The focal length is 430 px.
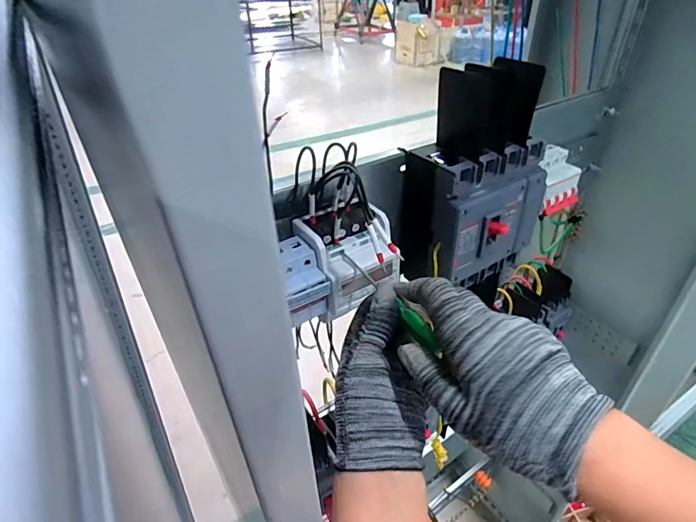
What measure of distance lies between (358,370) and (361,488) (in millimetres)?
74

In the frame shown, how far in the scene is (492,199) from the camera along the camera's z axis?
429 millimetres

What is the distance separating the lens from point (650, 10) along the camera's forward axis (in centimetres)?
54.1

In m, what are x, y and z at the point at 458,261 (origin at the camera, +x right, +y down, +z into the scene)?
(0.118, 0.000, 0.444)

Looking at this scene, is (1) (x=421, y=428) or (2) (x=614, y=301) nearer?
(1) (x=421, y=428)

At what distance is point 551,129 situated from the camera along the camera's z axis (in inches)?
26.31

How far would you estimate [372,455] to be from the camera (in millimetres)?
282

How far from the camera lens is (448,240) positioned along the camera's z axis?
43.3 cm

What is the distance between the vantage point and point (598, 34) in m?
0.584

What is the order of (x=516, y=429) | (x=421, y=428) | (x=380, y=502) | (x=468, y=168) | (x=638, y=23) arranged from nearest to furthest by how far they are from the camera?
(x=516, y=429) → (x=380, y=502) → (x=421, y=428) → (x=468, y=168) → (x=638, y=23)

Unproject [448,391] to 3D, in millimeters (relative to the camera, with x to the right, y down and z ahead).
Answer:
(63, 80, 260)

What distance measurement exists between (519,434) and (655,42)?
598mm

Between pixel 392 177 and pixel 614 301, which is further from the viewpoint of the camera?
pixel 614 301

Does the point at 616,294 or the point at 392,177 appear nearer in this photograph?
the point at 392,177

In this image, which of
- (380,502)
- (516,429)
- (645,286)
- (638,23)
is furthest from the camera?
(645,286)

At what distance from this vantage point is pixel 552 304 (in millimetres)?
730

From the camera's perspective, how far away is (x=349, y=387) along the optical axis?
298mm

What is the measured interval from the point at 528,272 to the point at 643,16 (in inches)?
15.95

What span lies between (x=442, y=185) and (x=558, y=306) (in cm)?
46.3

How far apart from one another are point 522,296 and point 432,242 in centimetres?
32.0

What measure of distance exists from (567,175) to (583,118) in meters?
0.189

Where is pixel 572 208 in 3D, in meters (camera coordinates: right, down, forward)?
(0.386, -0.091, 0.710)

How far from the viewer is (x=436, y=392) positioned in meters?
0.264
